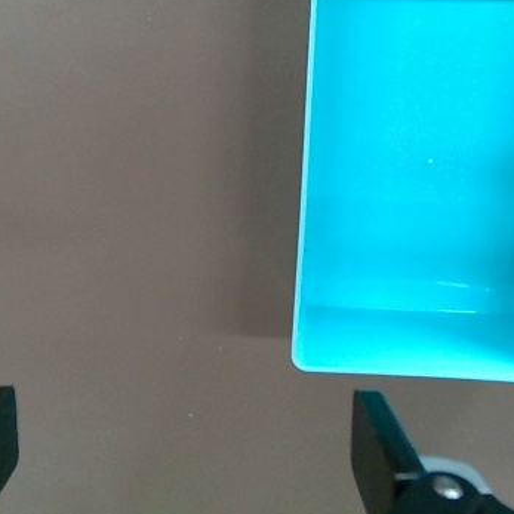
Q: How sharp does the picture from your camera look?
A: Slightly soft and grainy
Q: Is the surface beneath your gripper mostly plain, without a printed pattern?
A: Yes, the surface is mostly plain.
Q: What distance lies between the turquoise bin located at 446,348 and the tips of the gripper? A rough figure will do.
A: 16 inches
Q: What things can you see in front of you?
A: I can see a bright blue container, a brownish-grey surface and parts of my black gripper.
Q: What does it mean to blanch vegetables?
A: Boil briefly, then cool in ice water
